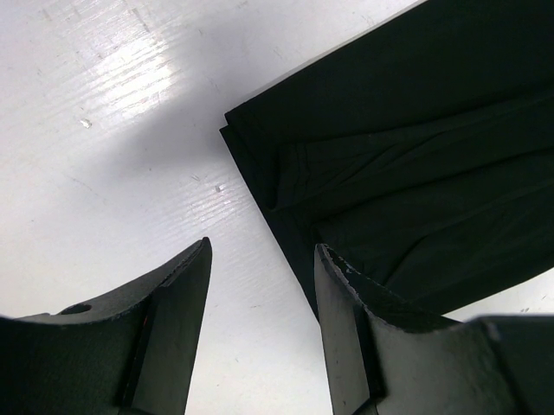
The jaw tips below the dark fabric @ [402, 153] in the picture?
yes
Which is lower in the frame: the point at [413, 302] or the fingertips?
the point at [413, 302]
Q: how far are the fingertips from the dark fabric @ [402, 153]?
roughly 13.3 cm
